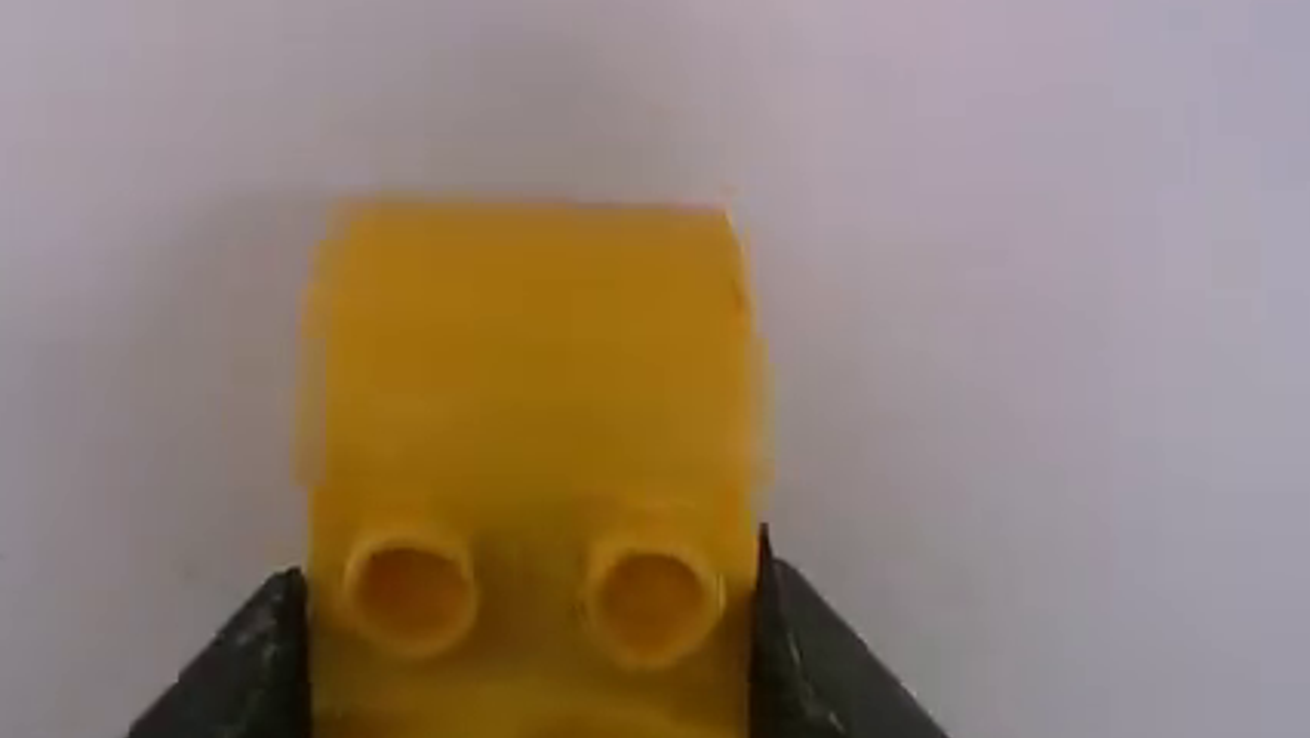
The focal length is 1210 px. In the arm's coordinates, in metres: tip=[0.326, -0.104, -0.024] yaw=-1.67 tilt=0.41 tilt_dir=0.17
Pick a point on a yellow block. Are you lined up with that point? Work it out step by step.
Yellow block: at (536, 653)
Spot straight below the gripper: (506, 637)
Error right in the image ≈ 0.003 m
Error up in the image ≈ 0.005 m
Image right, in the arm's axes = (cos(yaw), sin(yaw)) = (cos(-1.67), sin(-1.67)) = (-0.099, -0.995)
Image up, in the arm's axes = (-sin(yaw), cos(yaw)) = (0.995, -0.099)
Move = error right × image right + error up × image up = 0.003 × (-0.099, -0.995) + 0.005 × (0.995, -0.099) = (0.005, -0.003) m
New position = tip + move = (0.326, -0.104) + (0.005, -0.003) = (0.331, -0.107) m
Distance to move = √(0.005² + (-0.003)²) = 0.006 m
Lined up (within 0.02 m)? 0.006 < 0.02, so yes
